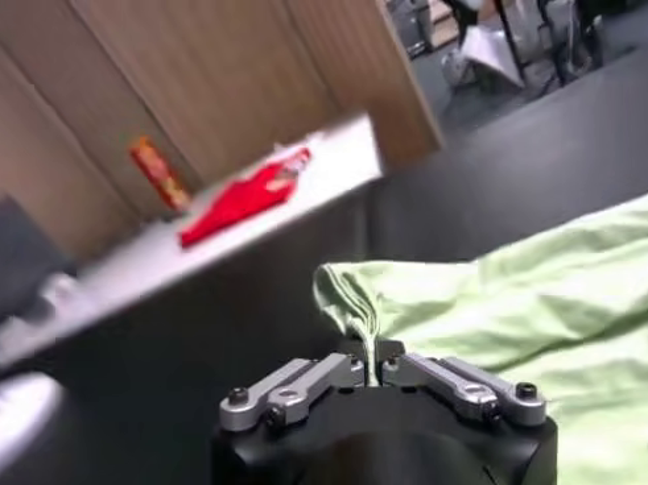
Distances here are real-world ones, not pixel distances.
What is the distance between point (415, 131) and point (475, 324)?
86.2cm

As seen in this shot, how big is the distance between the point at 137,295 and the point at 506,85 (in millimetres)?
3084

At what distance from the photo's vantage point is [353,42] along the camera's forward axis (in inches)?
40.62

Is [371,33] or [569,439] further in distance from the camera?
[371,33]

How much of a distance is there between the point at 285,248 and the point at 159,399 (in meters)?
0.236

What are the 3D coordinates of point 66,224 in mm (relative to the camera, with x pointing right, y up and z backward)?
(-860, 60, -1502)

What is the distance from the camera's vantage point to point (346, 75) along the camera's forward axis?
1186mm

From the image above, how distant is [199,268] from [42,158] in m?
1.123

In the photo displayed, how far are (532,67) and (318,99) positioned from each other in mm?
2351

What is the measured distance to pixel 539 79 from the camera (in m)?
2.798

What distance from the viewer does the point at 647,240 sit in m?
0.266

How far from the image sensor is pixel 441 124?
10.270ft

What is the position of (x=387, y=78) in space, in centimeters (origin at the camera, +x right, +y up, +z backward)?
(14.9, 38.3, -100.3)

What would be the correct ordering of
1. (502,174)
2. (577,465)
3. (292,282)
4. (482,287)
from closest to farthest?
(577,465), (482,287), (502,174), (292,282)

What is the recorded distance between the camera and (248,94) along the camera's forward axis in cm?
131.8

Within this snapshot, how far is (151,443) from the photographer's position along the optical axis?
385 millimetres

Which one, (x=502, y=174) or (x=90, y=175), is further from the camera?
(x=90, y=175)

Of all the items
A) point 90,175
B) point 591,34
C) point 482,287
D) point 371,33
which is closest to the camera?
point 482,287

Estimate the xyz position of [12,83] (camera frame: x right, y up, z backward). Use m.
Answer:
(-1.003, 0.513, -1.458)

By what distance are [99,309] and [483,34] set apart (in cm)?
308.3

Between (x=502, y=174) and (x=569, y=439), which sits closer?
(x=569, y=439)

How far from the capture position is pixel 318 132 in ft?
3.543

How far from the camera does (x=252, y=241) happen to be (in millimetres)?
675
